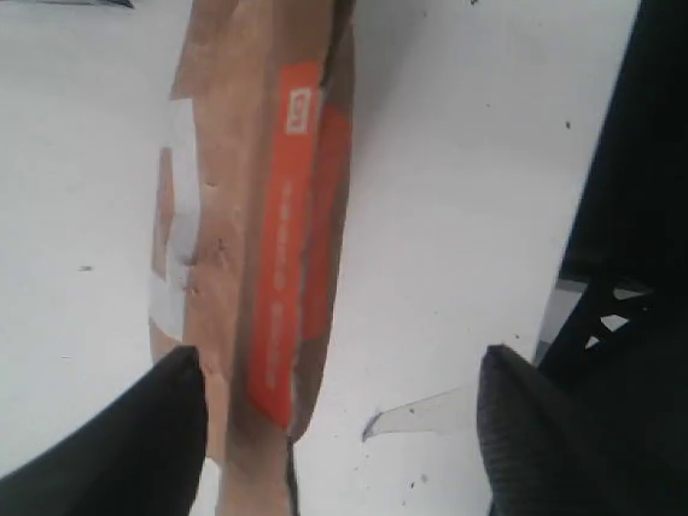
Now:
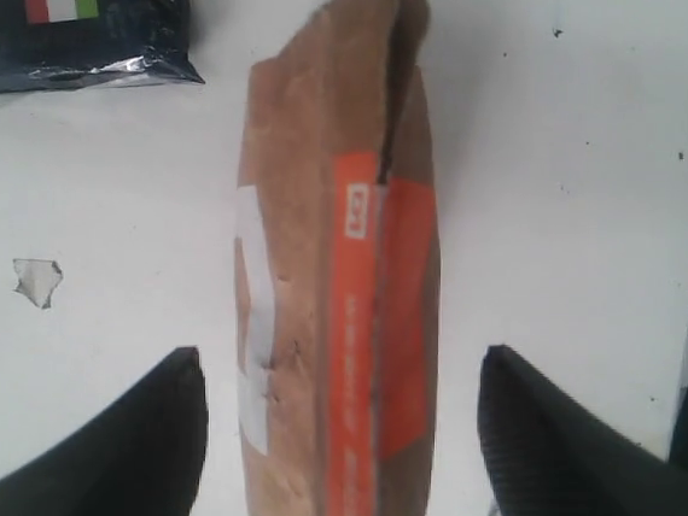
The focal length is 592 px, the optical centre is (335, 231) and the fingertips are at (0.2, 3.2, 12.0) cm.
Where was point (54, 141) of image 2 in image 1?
out of view
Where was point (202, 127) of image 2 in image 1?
[128, 51]
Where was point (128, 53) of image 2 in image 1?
out of view
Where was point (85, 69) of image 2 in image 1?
out of view
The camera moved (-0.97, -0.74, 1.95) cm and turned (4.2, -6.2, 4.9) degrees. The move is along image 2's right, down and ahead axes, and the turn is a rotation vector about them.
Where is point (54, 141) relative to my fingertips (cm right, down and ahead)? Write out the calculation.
Match in image 1: out of view, so can't triangulate
Depth by eye ≈ 26.9 cm
Right of the camera ≈ -12.6 cm
Down from the camera ≈ -4.0 cm
From the fingertips = (right, down, depth) - fingertips = (-12.6, -4.0, 26.9) - (0.2, 3.2, 12.0) = (-12.8, -7.2, 14.9) cm
Between the fingers? no
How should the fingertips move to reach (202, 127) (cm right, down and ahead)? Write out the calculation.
Match in image 1: (128, 51)
Lens distortion: small, but the parallax is too slight for a reliable depth
Depth by eye ≈ 26.6 cm
Right of the camera = (x - centre x) * depth / focal length = (202 - 335) * 26.6 / 592 = -6.0 cm
Down from the camera = (y - centre y) * depth / focal length = (127 - 231) * 26.6 / 592 = -4.7 cm
From the fingertips = (right, down, depth) - fingertips = (-6.0, -4.7, 26.6) - (0.2, 3.2, 12.0) = (-6.2, -7.9, 14.6) cm
Between the fingers? no
